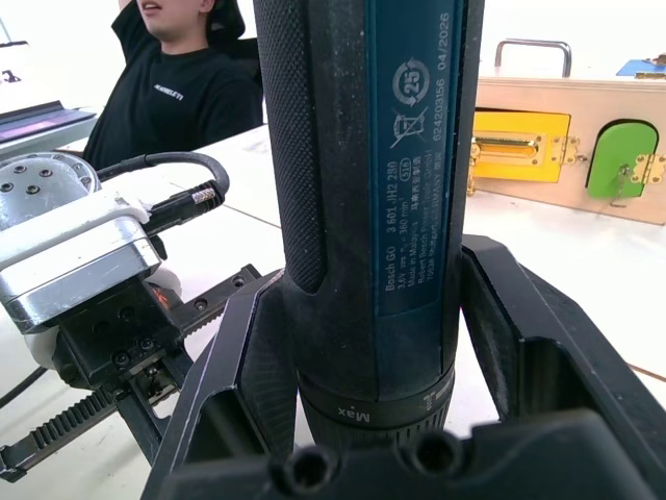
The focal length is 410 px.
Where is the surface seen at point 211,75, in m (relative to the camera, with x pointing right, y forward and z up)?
(-0.273, 0.909, 0.388)

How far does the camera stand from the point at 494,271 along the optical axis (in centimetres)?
7.4

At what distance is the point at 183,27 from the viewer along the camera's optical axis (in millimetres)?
914

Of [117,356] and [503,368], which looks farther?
[117,356]

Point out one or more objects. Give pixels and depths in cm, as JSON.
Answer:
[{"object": "seated person", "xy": [178, 78], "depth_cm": 92.0}]

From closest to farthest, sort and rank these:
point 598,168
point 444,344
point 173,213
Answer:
point 444,344, point 173,213, point 598,168

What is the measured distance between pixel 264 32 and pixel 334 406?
0.073 meters

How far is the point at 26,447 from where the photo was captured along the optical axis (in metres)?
0.147

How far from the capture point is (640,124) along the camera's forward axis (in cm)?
32.8

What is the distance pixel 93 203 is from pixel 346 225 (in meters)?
0.099

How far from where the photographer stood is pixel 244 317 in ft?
0.259

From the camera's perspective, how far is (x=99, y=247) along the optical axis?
122 millimetres

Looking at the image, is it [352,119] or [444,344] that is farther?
[444,344]

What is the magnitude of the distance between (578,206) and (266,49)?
1.342 feet

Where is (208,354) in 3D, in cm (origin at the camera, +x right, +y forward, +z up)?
(-2.2, 7.0, -1.8)

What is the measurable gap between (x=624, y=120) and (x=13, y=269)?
415 mm

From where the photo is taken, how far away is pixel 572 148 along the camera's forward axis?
36.5 cm

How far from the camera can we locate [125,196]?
0.136 meters
